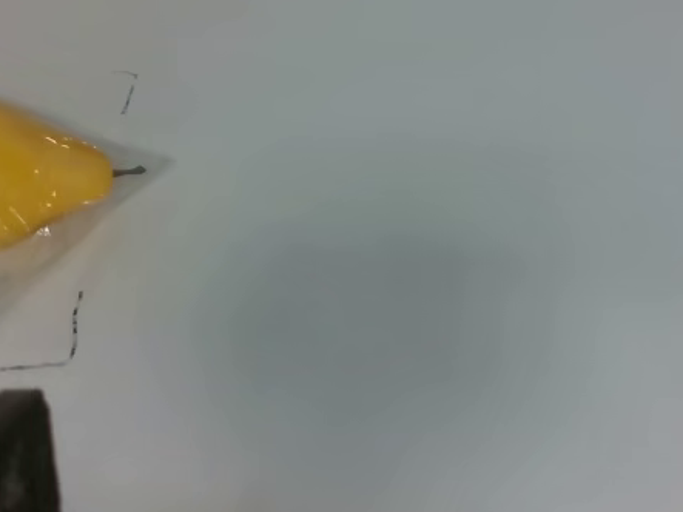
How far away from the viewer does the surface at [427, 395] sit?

Approx. 413 millimetres.

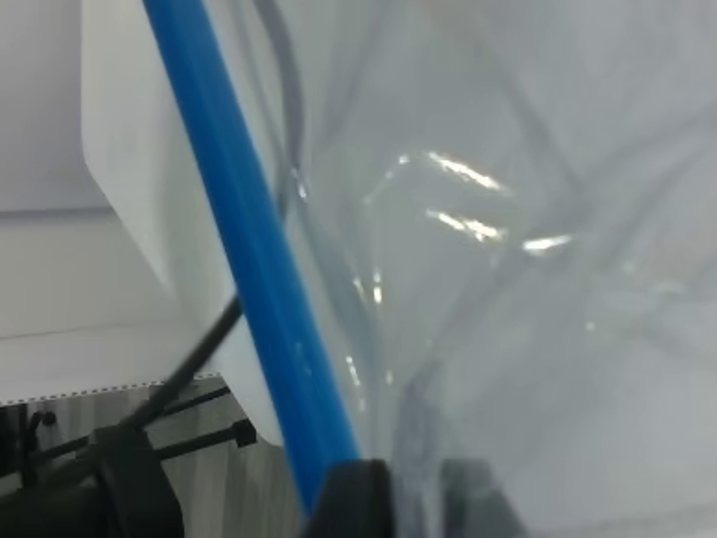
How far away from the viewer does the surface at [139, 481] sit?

Approx. 587 millimetres.

